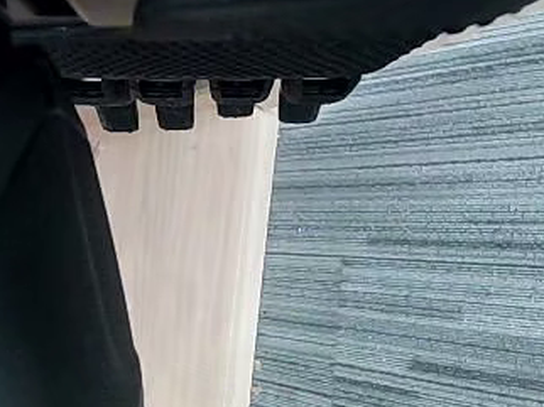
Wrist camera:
| farther of the point at (467, 372) and the point at (235, 220) | the point at (235, 220) |
| the point at (419, 176) depth (from camera) | 25.6 inches |
| Euclidean distance the point at (467, 372) to the point at (450, 124) | 11.4 inches |
| range to the point at (105, 63) | 2.9 inches |
